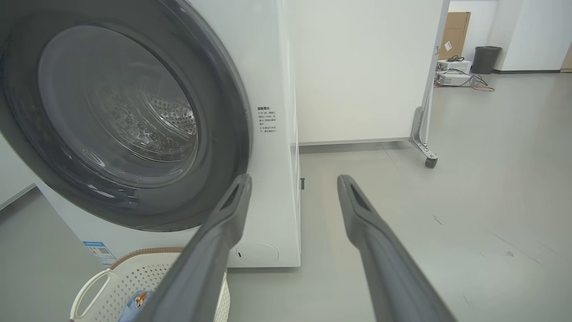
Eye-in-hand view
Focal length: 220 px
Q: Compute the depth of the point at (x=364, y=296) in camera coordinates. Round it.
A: I'd say 21 inches.
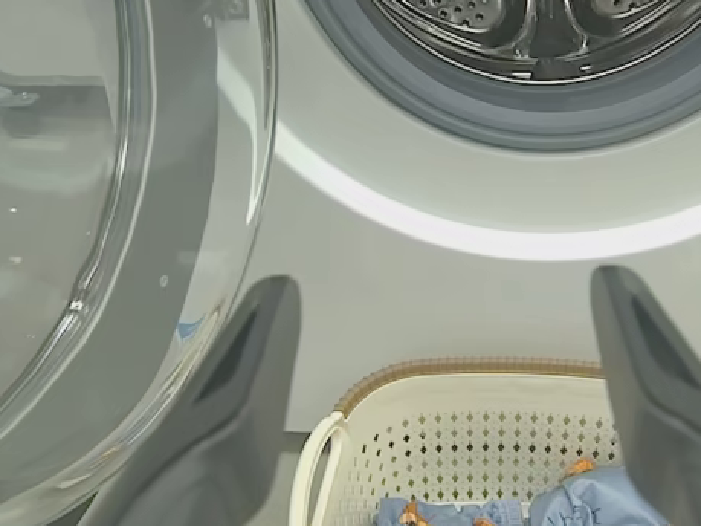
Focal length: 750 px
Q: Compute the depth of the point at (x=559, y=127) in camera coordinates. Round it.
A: I'd say 19 inches.
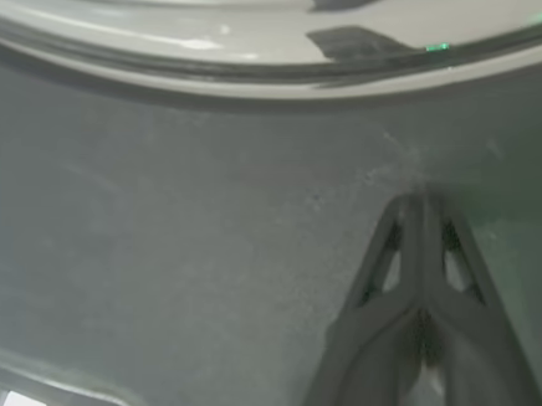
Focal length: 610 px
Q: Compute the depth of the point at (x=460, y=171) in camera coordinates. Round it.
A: I'd say 5 inches.
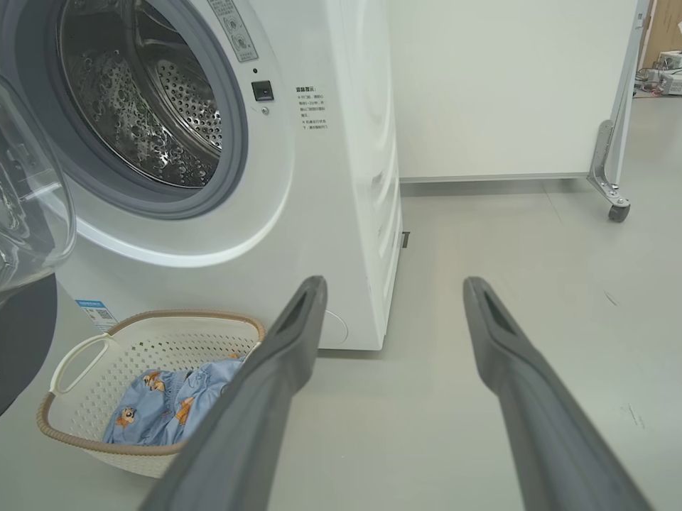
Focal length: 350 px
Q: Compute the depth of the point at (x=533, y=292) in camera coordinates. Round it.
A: I'd say 27 inches.
